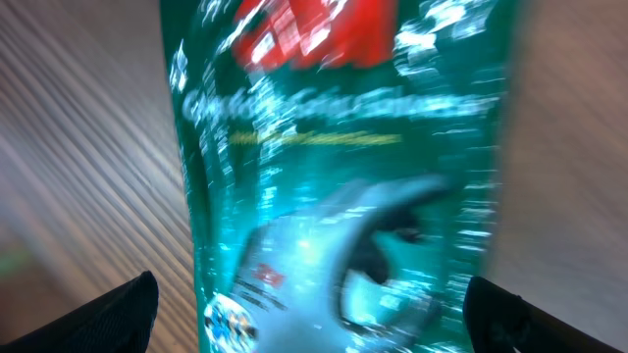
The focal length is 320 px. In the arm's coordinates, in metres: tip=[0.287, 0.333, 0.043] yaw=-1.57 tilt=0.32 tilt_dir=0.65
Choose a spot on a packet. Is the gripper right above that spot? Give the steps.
Packet: pixel (339, 93)
Spot straight below the gripper: (329, 244)
Gap right in the picture ≈ 0.003 m
Gap up in the picture ≈ 0.061 m
Picture right, in the arm's axes = (cos(yaw), sin(yaw)) = (cos(-1.57), sin(-1.57)) = (0.001, -1.000)
Picture up, in the arm's axes = (-sin(yaw), cos(yaw)) = (1.000, 0.001)
Move = gap right · picture right + gap up · picture up = 0.003 · (0.001, -1.000) + 0.061 · (1.000, 0.001) = (0.061, -0.003) m
New position = tip + move = (0.287, 0.333) + (0.061, -0.003) = (0.348, 0.330) m
Length of the move = √(0.061² + (-0.003)²) = 0.061 m
Lined up (within 0.02 m)? 0.061 ≥ 0.02, so no
